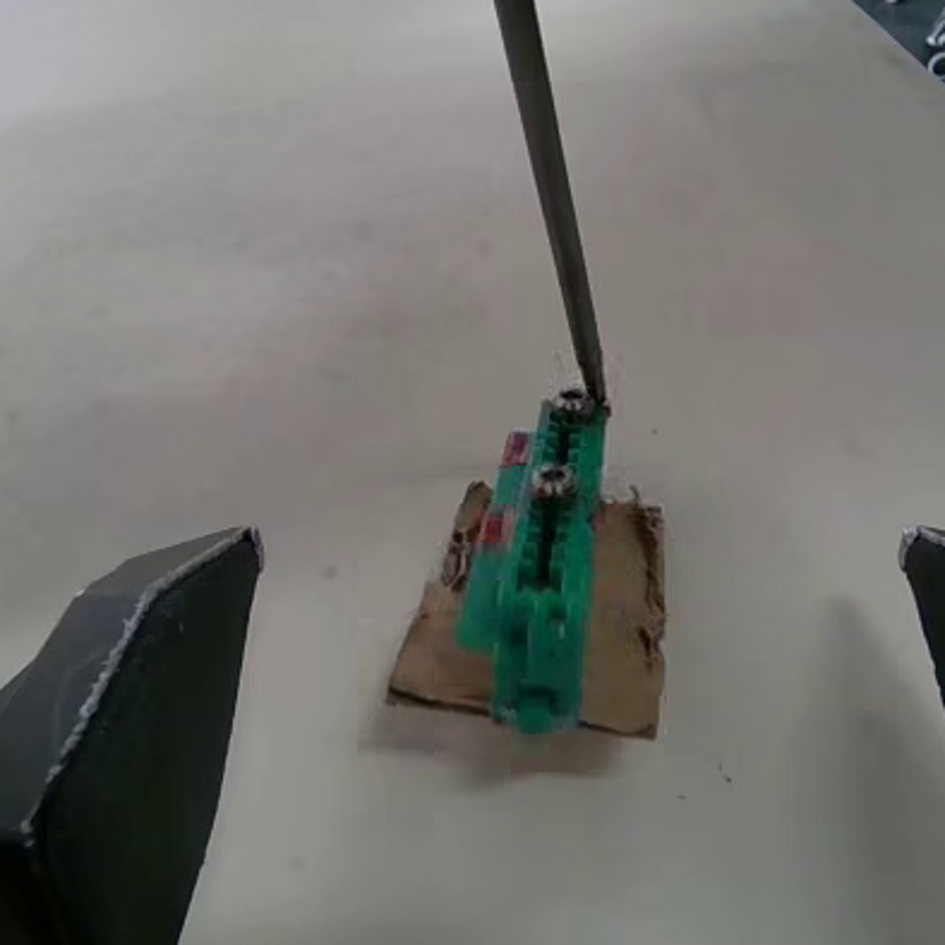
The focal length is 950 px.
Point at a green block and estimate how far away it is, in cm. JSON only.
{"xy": [524, 617], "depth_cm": 9.5}
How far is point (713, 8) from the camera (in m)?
0.218
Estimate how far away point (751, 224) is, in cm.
16.1
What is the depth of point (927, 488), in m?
0.120
